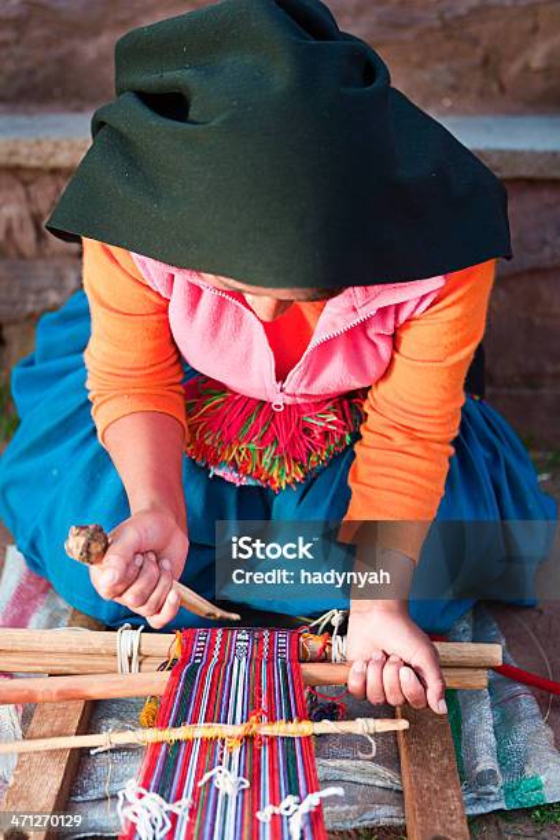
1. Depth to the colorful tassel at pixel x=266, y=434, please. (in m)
1.981 m
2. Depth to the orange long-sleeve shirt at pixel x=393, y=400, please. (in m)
1.872 m
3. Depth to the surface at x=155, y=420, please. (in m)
1.899 m
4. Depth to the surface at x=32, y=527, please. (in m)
2.106 m
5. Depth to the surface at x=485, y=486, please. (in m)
2.101 m
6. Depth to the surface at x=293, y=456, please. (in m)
1.994 m
